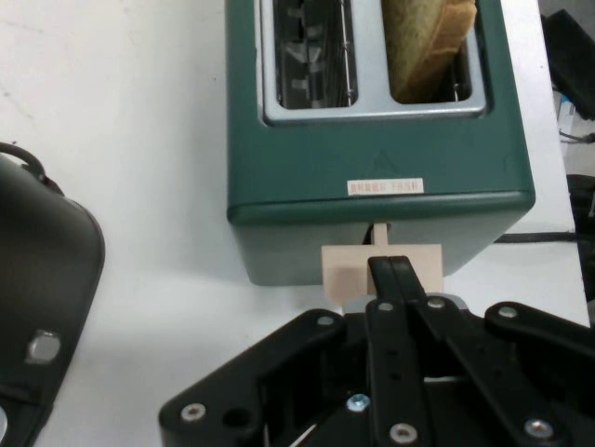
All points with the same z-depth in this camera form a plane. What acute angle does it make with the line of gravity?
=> Around 73 degrees.
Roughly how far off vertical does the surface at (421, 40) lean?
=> Around 9 degrees.
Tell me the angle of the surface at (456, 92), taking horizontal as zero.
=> Around 80 degrees.
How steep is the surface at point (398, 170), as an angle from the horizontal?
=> Around 2 degrees.
